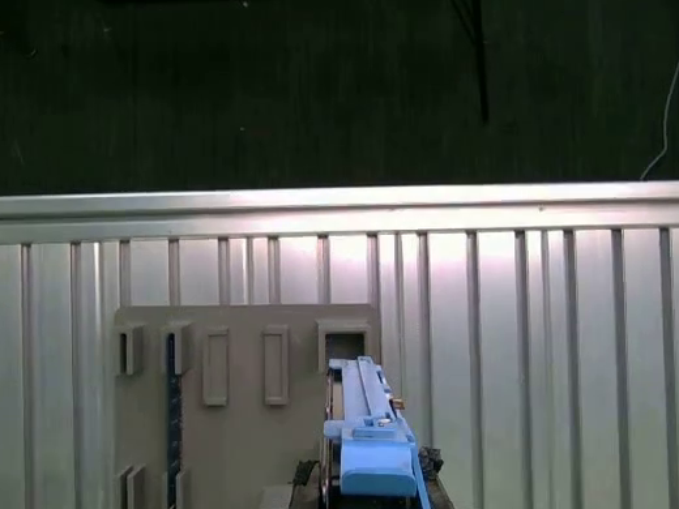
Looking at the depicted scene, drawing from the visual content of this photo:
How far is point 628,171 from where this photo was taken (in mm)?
1260

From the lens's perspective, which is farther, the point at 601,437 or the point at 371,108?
the point at 371,108

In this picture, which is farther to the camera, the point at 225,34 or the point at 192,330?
the point at 225,34

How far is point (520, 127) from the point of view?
1.253m

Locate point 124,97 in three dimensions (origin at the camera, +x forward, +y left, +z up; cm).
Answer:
(123.3, 51.4, 37.6)

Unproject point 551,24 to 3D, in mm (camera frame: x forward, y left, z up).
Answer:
(1268, -518, 562)

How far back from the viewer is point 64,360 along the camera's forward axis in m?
0.402

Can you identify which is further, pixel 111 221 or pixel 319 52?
pixel 319 52

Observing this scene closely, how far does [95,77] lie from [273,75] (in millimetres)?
426

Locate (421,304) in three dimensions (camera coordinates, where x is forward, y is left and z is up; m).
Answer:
(0.413, -0.065, -0.040)

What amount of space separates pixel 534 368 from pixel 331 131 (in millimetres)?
929

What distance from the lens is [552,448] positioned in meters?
0.410

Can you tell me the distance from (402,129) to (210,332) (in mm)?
958

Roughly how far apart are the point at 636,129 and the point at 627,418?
1.078 metres

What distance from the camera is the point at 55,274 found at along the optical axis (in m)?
0.405

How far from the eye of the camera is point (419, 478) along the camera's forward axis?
4.80 inches

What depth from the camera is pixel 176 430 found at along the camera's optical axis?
0.385 metres

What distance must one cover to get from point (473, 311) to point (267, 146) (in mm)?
917

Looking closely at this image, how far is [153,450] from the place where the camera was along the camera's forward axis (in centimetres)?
39.3

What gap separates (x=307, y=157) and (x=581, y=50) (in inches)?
28.35

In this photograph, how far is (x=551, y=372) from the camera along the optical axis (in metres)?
0.413
